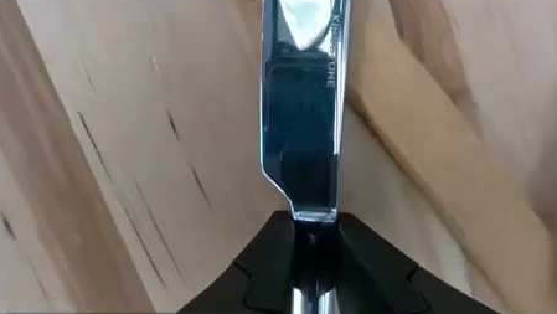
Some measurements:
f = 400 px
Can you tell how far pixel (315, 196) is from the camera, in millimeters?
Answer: 97
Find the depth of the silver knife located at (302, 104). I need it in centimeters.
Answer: 9.6
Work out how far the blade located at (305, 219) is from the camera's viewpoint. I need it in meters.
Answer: 0.098
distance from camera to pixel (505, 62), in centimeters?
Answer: 11.1
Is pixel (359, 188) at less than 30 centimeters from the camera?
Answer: yes
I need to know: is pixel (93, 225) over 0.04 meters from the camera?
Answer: yes
